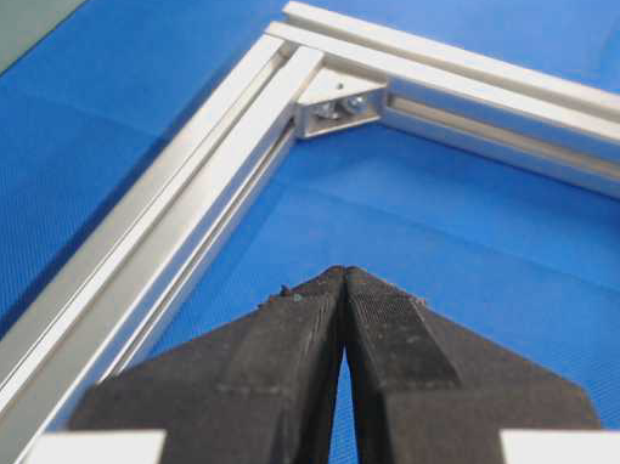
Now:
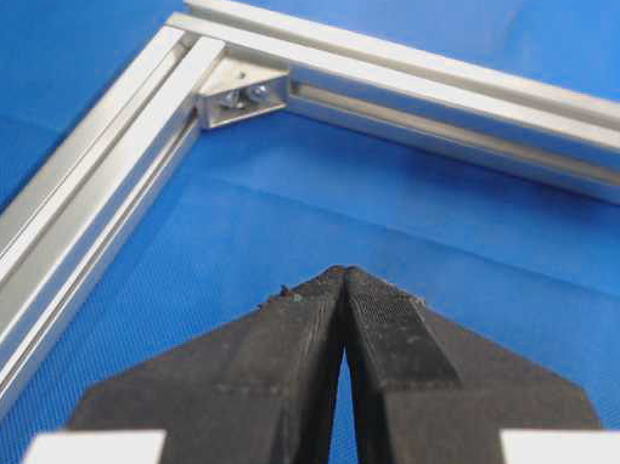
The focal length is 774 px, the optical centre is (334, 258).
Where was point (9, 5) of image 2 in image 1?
[109, 8]
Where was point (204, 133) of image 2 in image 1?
[300, 142]
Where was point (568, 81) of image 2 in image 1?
out of view
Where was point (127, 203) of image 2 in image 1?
[224, 209]
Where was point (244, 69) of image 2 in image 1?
[343, 80]
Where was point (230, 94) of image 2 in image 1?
[327, 104]
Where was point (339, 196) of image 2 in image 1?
[431, 210]
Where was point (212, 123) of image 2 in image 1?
[307, 133]
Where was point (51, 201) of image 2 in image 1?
[155, 205]
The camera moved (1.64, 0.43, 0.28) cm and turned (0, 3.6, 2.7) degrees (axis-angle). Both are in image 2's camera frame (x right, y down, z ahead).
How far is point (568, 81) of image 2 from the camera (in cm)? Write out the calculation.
Same point in image 1: out of view, so can't triangulate
Estimated depth ≈ 37.2 cm
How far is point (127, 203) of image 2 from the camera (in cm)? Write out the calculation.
Same point in image 1: (224, 209)
Lens distortion: small
Corrected for the turn = (224, 209) rotated by (0, -3.6, -2.7) degrees = (172, 215)
Shift in x = 172 − 127 = 45 px
Pixels from centre = 172 − 334 = -162 px
Depth = (focal length × move right − pixels from centre × move ahead) / shift = (774 × 1.64 − (-162) × 0.28) / 45 = (1269.36 − (-45.36)) / 45 = 1314.72 / 45 = 29.2 cm
